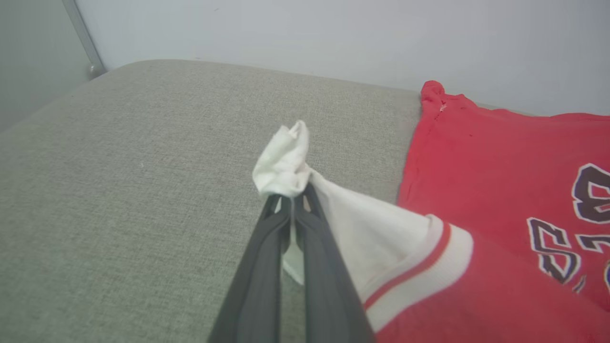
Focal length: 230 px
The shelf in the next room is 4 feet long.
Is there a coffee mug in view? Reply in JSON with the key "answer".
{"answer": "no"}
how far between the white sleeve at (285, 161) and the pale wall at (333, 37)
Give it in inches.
~19.1 inches.
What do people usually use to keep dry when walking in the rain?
An umbrella or raincoat
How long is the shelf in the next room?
4 feet
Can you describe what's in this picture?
A dark gripper is holding the white part of a red garment with white-edged lettering, on a grey surface with pale walls behind it.
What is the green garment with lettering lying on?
The garment is red; it's on a grey surface.
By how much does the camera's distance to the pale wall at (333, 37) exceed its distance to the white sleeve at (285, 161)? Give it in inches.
~15.8 inches.
